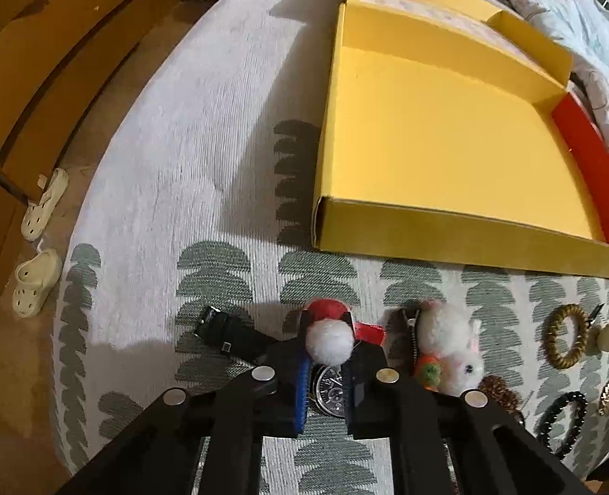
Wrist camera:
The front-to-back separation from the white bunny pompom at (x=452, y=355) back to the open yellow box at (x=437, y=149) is 2.8 in.
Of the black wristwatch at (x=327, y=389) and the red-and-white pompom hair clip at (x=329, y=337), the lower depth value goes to the red-and-white pompom hair clip.
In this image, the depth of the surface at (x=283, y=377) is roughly 3.0 in.
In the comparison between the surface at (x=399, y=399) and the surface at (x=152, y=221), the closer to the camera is the surface at (x=399, y=399).
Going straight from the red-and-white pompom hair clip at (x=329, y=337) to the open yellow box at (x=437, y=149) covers 7.6 in.
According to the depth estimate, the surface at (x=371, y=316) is 6.5 in from the camera.
